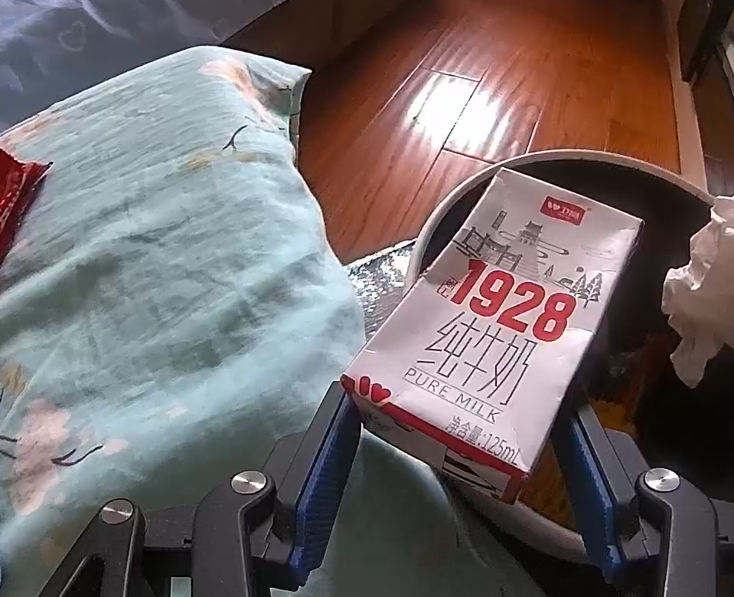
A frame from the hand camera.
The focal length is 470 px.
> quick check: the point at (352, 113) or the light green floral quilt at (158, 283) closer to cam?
light green floral quilt at (158, 283)
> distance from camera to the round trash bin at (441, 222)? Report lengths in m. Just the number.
0.197
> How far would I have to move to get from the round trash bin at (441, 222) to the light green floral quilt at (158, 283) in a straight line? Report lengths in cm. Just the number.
11.8
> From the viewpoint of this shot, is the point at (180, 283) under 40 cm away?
Yep.
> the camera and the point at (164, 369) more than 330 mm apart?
Nope.
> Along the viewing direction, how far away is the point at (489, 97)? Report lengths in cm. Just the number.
101.2
